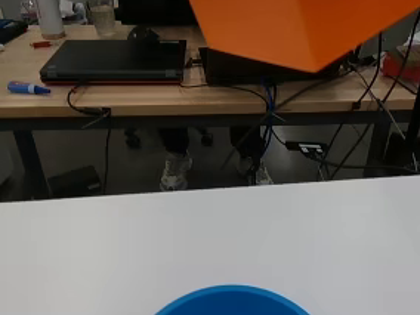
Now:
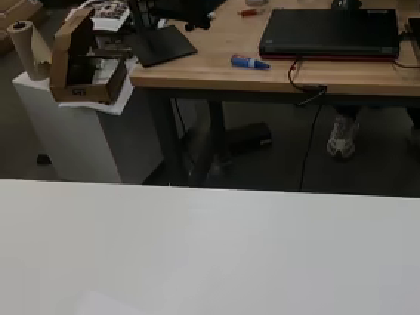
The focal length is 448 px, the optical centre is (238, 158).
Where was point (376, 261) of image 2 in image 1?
[88, 257]
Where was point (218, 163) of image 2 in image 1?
hidden
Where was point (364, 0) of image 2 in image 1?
[160, 33]
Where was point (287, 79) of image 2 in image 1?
[67, 102]
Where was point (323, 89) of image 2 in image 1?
[107, 111]
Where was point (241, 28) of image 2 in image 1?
[30, 59]
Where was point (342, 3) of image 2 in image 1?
[137, 35]
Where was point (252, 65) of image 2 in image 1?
[31, 91]
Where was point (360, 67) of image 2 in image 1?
[146, 89]
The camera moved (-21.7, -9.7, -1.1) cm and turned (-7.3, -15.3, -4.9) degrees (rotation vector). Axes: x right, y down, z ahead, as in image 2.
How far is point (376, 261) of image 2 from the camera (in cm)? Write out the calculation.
Same point in image 1: (88, 257)
Lens distortion: small
With the camera's turn undone = (88, 257) rotated by (7.3, 15.3, 4.9) degrees = (209, 187)
Shift in x = 209 - 376 = -167 px
Pixels from centre = 209 - 238 = -29 px
Depth = (focal length · move right - pixels from centre · move ahead) / shift = (448 · (-21.7) - (-29) · (-1.1)) / (-167) = (-9721.6 - 31.9) / (-167) = -9753.5 / (-167) = 58.4 cm
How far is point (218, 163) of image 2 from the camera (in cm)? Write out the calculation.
Same point in image 1: hidden, so can't triangulate
Depth ≈ 206.3 cm
